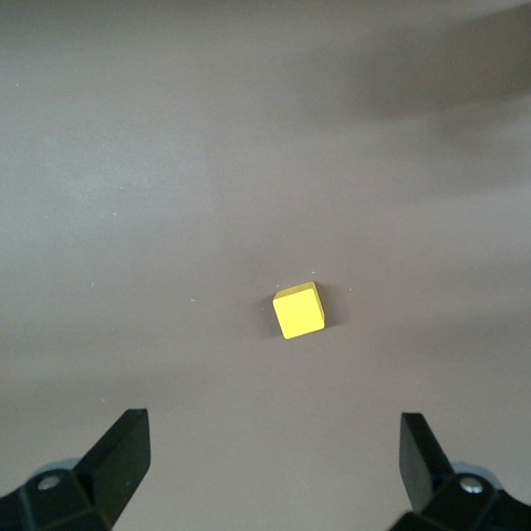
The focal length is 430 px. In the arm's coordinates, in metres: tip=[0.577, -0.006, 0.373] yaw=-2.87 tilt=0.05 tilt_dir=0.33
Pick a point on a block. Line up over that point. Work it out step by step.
Block: at (299, 311)
Going straight down, the gripper lands at: (308, 280)
Error right in the image: about -0.010 m
Error up in the image: about -0.029 m
Image right, in the arm's axes = (cos(yaw), sin(yaw)) = (cos(-2.87), sin(-2.87)) = (-0.963, -0.268)
Image up, in the arm's axes = (-sin(yaw), cos(yaw)) = (0.268, -0.963)
Move = error right * image right + error up * image up = -0.010 * (-0.963, -0.268) + (-0.029) * (0.268, -0.963) = (0.002, 0.031) m
Goal = tip + move = (0.577, -0.006) + (0.002, 0.031) = (0.579, 0.025) m
Length of the move = sqrt(0.002^2 + 0.031^2) = 0.031 m
Lined up to begin with (within 0.02 m)? 0.031 >= 0.02, so no
